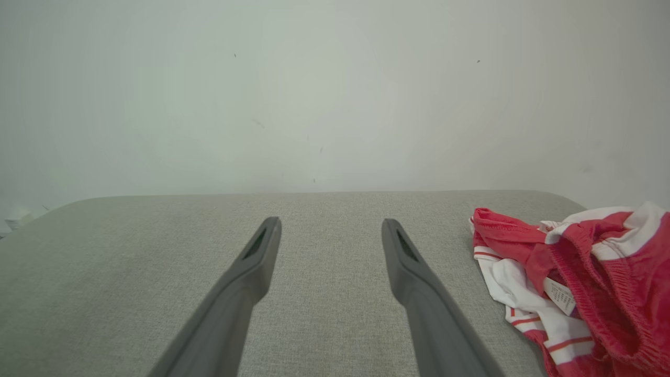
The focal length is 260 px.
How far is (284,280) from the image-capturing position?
0.279 meters

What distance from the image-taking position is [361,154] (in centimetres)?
69.2

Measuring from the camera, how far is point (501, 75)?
57.2 cm

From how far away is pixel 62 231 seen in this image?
0.414 meters

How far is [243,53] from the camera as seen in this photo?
59.6 centimetres

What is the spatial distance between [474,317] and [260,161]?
0.626m

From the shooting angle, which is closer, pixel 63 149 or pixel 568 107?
pixel 568 107

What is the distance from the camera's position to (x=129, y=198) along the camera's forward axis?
53.4cm

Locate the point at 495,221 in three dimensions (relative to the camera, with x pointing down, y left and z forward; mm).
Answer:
(34, -174, 272)

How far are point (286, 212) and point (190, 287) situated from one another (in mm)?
170

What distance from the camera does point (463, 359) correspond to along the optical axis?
0.181 feet

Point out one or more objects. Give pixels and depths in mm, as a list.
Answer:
- garment [581,283]: 200 mm

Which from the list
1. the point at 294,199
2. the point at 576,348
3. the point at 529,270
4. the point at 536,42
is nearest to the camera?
the point at 576,348

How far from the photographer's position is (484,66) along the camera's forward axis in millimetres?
567

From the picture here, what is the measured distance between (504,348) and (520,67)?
0.610 m

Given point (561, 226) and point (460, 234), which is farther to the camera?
point (460, 234)

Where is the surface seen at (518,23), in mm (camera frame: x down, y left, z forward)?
(-352, -396, 522)

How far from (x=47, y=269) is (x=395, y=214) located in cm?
47.9
